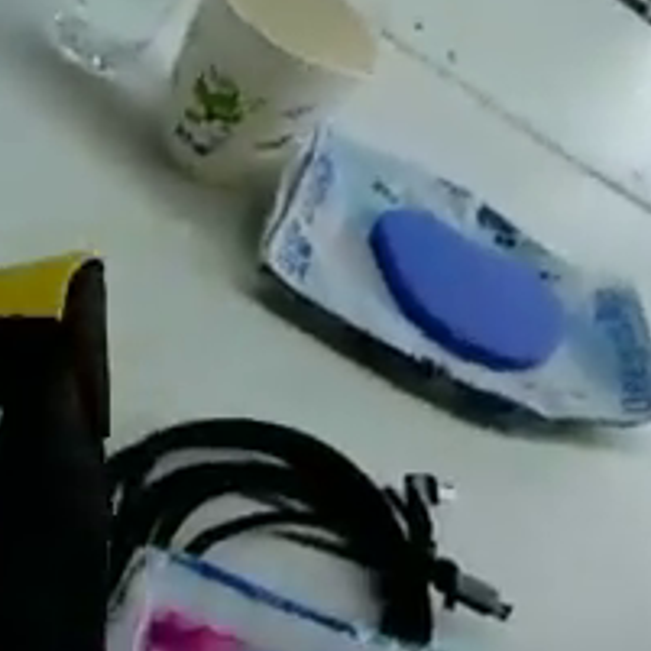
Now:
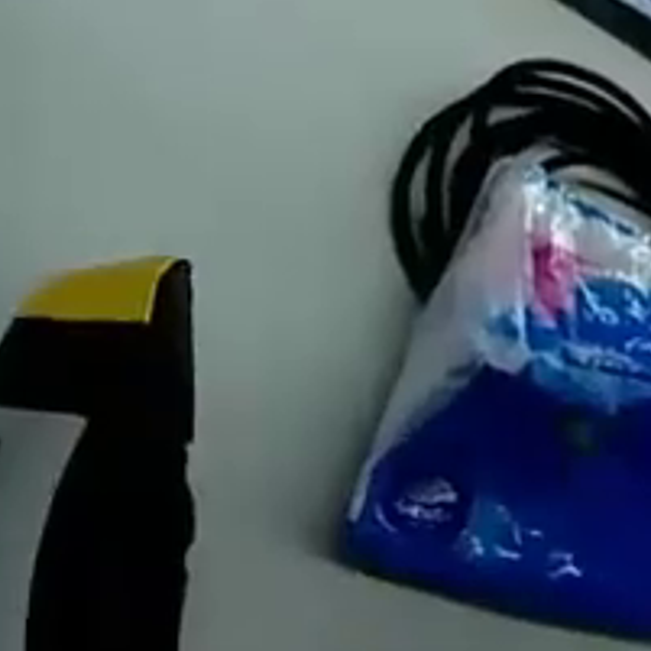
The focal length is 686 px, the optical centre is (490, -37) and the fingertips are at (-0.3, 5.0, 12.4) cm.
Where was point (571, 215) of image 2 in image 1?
[232, 599]
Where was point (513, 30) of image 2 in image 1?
[206, 356]
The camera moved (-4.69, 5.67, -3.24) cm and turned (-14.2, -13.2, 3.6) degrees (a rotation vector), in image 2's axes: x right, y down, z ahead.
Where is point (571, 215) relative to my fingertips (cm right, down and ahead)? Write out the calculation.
Match in image 1: (232, 599)
Lens distortion: too large to triangulate
Depth ≈ 15.8 cm
Right of the camera ≈ 2.0 cm
Down from the camera ≈ 6.1 cm
Offset = (right, down, depth) - fingertips = (2.0, 6.1, 15.8) - (-0.3, 5.0, 12.4) = (2.3, 1.1, 3.4) cm
If I closed now, would that point be between the fingertips? no
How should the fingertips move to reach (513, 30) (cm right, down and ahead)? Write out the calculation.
Match in image 1: (206, 356)
Lens distortion: too large to triangulate
Depth ≈ 25.8 cm
Right of the camera = (x - centre x) · depth / focal length = (513 - 490) · 25.8 / 686 = 0.9 cm
Down from the camera = (y - centre y) · depth / focal length = (30 - (-37)) · 25.8 / 686 = 2.5 cm
Offset = (right, down, depth) - fingertips = (0.9, 2.5, 25.8) - (-0.3, 5.0, 12.4) = (1.2, -2.5, 13.4) cm
If I closed now, would that point be between the fingertips? no
